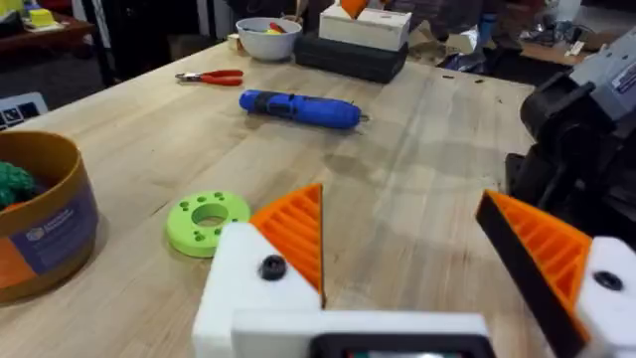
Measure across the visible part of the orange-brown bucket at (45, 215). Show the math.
True size: about 14.5 cm
Edge pixels: (49, 133), (49, 288)
Apparent size = 288 - 133 = 155 px
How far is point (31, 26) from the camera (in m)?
1.314
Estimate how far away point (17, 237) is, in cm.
27.2
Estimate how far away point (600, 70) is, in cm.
36.7
